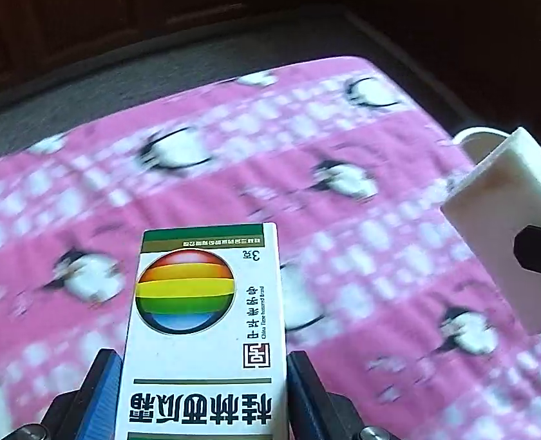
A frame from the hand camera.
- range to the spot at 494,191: 152mm.
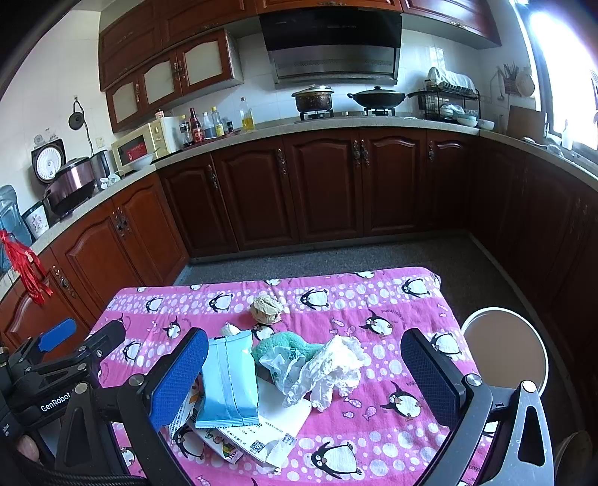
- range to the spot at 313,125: 1001mm.
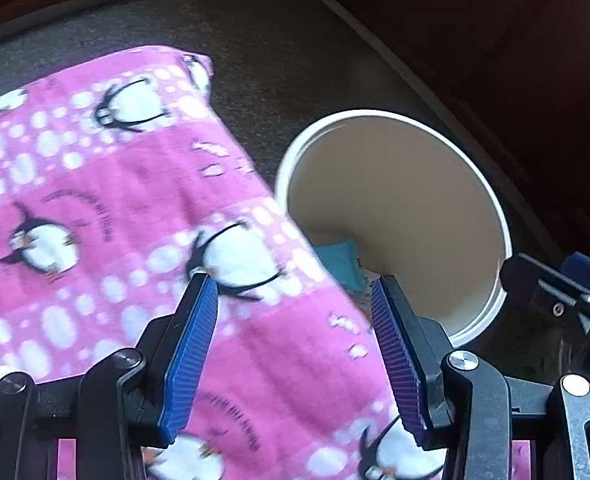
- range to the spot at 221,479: 173mm.
